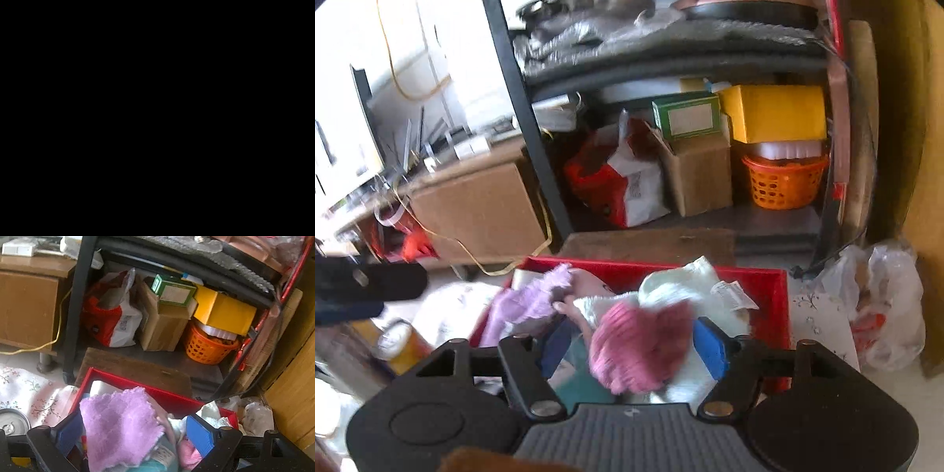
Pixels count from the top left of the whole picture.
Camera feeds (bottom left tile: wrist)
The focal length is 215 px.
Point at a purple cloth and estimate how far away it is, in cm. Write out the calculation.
Position in the image: (119, 426)
Endpoints: (86, 438), (160, 423)
Size in pixels = √((160 - 86)² + (438 - 423)²) = 76 px
Real size ≈ 9.2 cm
Distance from the camera = focal length · real size / size in pixels = 215 · 9.2 / 76 = 26.0 cm
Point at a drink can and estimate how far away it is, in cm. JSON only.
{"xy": [7, 425], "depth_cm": 19.2}
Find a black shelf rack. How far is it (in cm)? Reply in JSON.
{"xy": [79, 289], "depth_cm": 49.8}
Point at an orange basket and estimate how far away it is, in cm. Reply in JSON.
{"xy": [211, 346], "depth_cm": 72.7}
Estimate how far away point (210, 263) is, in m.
0.450
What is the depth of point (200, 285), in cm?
64.9
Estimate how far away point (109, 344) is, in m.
0.691
